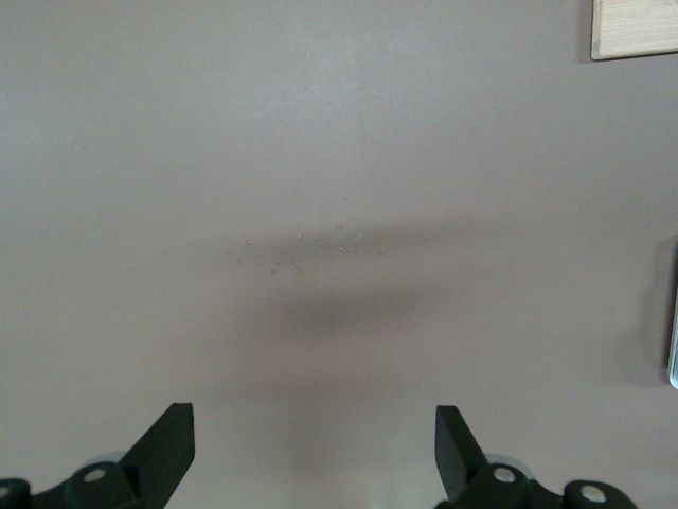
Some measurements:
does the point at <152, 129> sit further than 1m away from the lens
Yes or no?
No

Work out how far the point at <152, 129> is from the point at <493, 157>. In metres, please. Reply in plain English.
~0.388m

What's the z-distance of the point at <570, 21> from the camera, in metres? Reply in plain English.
The depth is 0.428m.

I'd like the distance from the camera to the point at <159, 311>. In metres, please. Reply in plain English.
0.521m or so.

